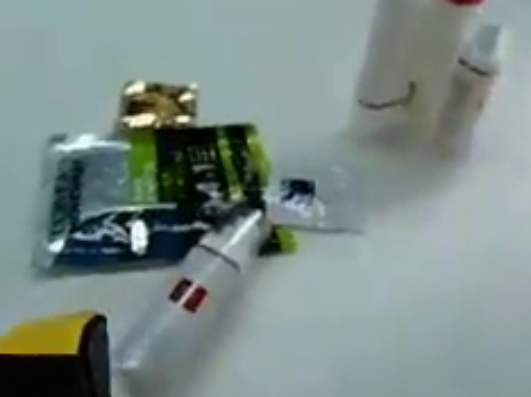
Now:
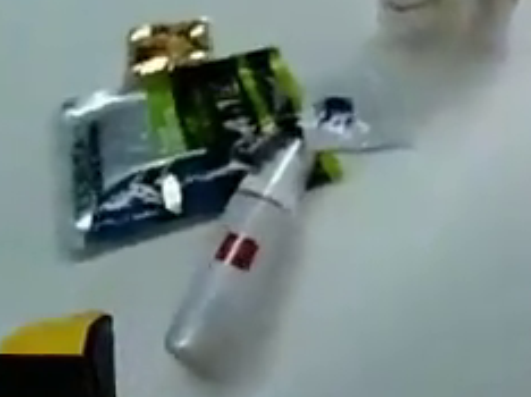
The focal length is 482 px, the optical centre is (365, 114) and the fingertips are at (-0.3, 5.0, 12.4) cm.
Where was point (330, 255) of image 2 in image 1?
[274, 313]
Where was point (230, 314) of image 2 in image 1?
[174, 347]
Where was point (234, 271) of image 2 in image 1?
[184, 312]
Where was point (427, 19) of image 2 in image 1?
[398, 118]
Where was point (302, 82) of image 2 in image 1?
[272, 160]
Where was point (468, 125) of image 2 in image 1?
[421, 220]
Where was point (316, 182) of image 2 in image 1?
[269, 250]
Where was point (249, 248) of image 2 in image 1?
[199, 295]
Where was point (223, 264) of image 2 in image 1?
[175, 304]
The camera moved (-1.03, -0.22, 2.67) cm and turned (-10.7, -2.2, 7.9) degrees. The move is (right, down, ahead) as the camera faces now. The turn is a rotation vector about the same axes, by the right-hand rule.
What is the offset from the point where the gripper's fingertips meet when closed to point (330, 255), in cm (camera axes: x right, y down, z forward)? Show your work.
In image 1: (274, 313)
Lens distortion: too large to triangulate
Depth ≈ 22.7 cm
Right of the camera ≈ -1.7 cm
Down from the camera ≈ 6.8 cm
From the fingertips = (right, down, depth) − fingertips = (-1.7, 6.8, 22.7) − (-0.3, 5.0, 12.4) = (-1.4, 1.8, 10.3) cm
Between the fingers? no
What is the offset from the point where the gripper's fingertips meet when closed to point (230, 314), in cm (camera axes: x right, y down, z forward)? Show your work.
In image 1: (174, 347)
Lens distortion: too large to triangulate
Depth ≈ 17.7 cm
Right of the camera ≈ -5.5 cm
Down from the camera ≈ 8.1 cm
From the fingertips = (right, down, depth) − fingertips = (-5.5, 8.1, 17.7) − (-0.3, 5.0, 12.4) = (-5.2, 3.1, 5.3) cm
Between the fingers? no
